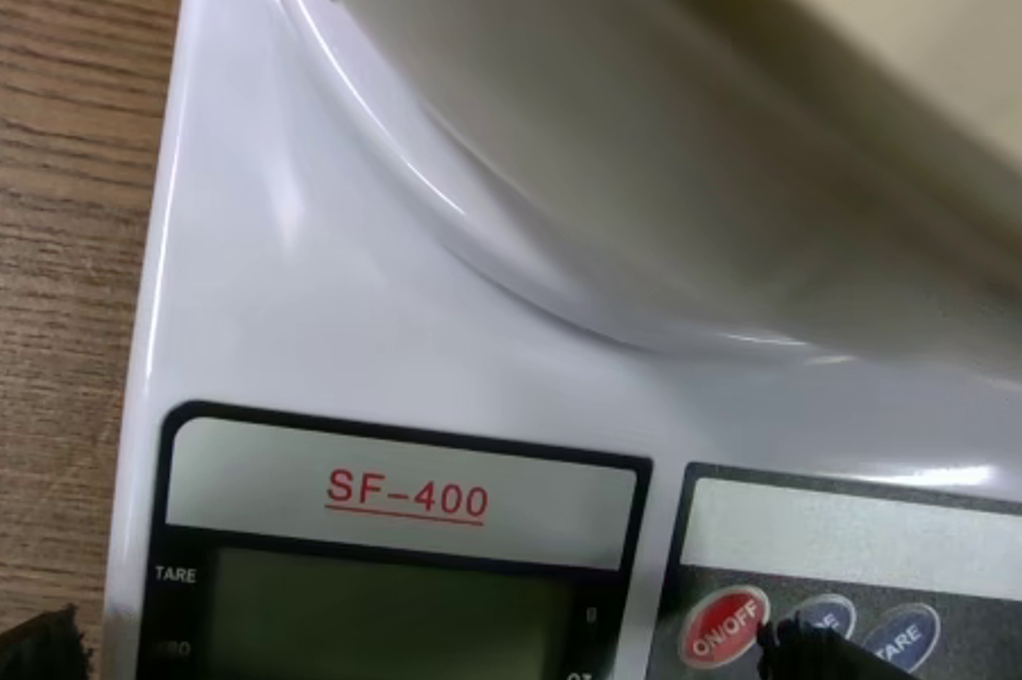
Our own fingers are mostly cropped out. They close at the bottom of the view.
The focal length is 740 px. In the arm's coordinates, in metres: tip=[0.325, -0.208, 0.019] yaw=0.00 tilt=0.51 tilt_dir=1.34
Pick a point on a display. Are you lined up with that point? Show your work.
Display: pixel (334, 626)
Where the gripper would land: (428, 640)
Error right in the picture ≈ -0.013 m
Error up in the picture ≈ 0.003 m
Picture right, in the arm's axes = (cos(yaw), sin(yaw)) = (cos(0.00), sin(0.00)) = (1.000, 0.000)
Picture up, in the arm's axes = (-sin(yaw), cos(yaw)) = (0.000, 1.000)
Move = error right * picture right + error up * picture up = -0.013 * (1.000, 0.000) + 0.003 * (0.000, 1.000) = (-0.013, 0.003) m
New position = tip + move = (0.325, -0.208) + (-0.013, 0.003) = (0.312, -0.205) m
Length of the move = sqrt((-0.013)^2 + 0.003^2) = 0.013 m
Lined up (within 0.02 m)? 0.013 < 0.02, so yes
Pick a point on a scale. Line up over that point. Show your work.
Scale: pixel (479, 513)
Where the gripper would land: (428, 640)
Error right in the picture ≈ 0.007 m
Error up in the picture ≈ 0.019 m
Picture right, in the arm's axes = (cos(yaw), sin(yaw)) = (cos(0.00), sin(0.00)) = (1.000, 0.000)
Picture up, in the arm's axes = (-sin(yaw), cos(yaw)) = (0.000, 1.000)
Move = error right * picture right + error up * picture up = 0.007 * (1.000, 0.000) + 0.019 * (0.000, 1.000) = (0.007, 0.019) m
New position = tip + move = (0.325, -0.208) + (0.007, 0.019) = (0.332, -0.189) m
Length of the move = sqrt(0.007^2 + 0.019^2) = 0.02025 m
Lined up before the move (within 0.02 m)? 0.02025 >= 0.02, so no
